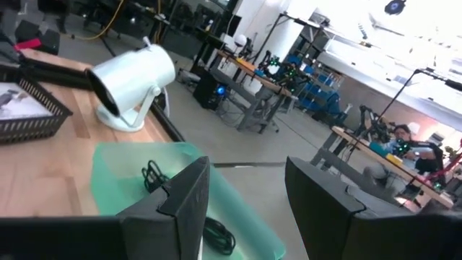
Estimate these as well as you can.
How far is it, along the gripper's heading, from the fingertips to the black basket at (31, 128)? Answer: Around 217 millimeters forward.
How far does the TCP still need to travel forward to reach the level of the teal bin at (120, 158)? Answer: It's 221 millimeters.
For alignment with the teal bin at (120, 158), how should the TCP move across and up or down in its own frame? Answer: It's 176 millimeters left and 112 millimeters down.
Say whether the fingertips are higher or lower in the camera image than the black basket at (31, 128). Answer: The fingertips are lower in the camera image.
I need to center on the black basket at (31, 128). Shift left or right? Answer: Pretty sure it's left.
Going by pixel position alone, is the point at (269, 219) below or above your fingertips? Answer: In the 2D image, the point at (269, 219) is below the fingertips.
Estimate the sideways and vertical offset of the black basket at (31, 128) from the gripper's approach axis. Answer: It's 296 millimeters left and 63 millimeters down.
